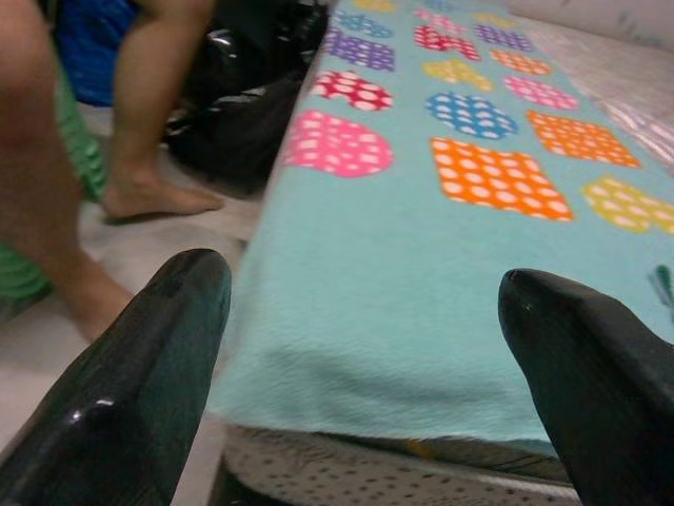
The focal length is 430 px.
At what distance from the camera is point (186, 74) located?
0.81m

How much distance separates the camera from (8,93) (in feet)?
1.21

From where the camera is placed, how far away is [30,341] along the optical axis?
732 mm

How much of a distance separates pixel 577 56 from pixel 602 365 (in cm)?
123.6

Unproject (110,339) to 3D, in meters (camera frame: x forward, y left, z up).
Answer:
(0.064, 0.035, -0.013)

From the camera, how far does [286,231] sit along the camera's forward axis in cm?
32.7

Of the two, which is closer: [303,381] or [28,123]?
[303,381]

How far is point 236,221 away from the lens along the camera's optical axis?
0.96 metres

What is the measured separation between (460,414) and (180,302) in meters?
0.22

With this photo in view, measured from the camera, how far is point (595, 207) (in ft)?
1.50

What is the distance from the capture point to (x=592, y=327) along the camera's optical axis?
0.07m

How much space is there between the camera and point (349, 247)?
32.6 cm

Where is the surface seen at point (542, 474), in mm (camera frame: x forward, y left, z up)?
(274, -128, -142)

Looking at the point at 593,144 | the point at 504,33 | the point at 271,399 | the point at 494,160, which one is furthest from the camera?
the point at 504,33

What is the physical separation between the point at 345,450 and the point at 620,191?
17.39 inches

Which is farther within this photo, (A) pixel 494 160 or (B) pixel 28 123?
(A) pixel 494 160

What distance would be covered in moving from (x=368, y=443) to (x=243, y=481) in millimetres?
146

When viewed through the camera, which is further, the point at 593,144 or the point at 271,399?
the point at 593,144

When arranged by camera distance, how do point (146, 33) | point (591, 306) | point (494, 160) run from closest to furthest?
1. point (591, 306)
2. point (494, 160)
3. point (146, 33)

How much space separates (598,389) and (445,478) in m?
0.27

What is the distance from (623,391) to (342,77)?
2.005 feet

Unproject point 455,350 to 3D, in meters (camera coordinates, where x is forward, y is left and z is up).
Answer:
(0.269, -0.070, -0.062)

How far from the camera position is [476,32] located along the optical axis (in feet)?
3.27
